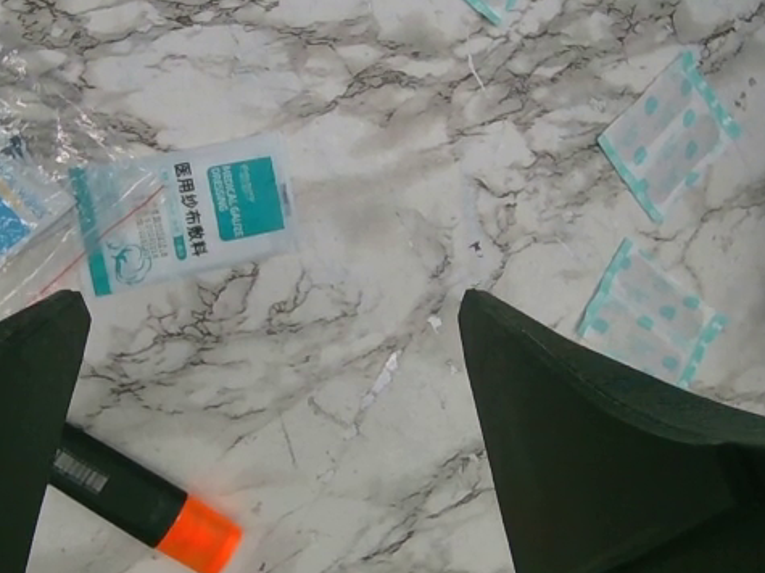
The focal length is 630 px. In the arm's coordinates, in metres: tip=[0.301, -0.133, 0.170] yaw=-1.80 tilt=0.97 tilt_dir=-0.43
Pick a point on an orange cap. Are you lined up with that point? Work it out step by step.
Orange cap: pixel (202, 540)
Where the gripper would land if lowered straight down: (192, 285)
Offset right in the picture ~ 0.004 m
Offset up in the picture ~ -0.113 m
Picture right, in the arm's axes = (cos(yaw), sin(yaw)) = (cos(-1.80), sin(-1.80)) = (-0.227, -0.974)
Picture up, in the arm's axes = (-sin(yaw), cos(yaw)) = (0.974, -0.227)
Move = offset right * picture right + offset up * picture up = 0.004 * (-0.227, -0.974) + (-0.113) * (0.974, -0.227) = (-0.111, 0.022) m
Goal = tip + move = (0.301, -0.133) + (-0.111, 0.022) = (0.190, -0.111) m
Length of the move = sqrt((-0.111)**2 + 0.022**2) = 0.113 m
Lined up (within 0.02 m)? 0.113 >= 0.02, so no
